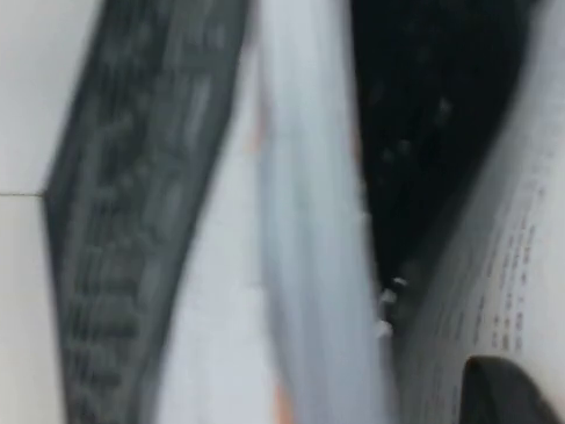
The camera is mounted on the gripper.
Depth reading at pixel column 187, row 40?

0.17 m

Measure the straight-line distance from pixel column 187, row 40 to pixel column 143, row 185.

0.06 m

How much more distant from the viewpoint is pixel column 143, row 185 than pixel column 332, row 277?

0.10 m

Pixel column 111, row 35: less than 0.5 m from camera? (yes/no)

yes

Work out how far pixel column 109, row 143 is from the camera's viewpoint.

0.25 m

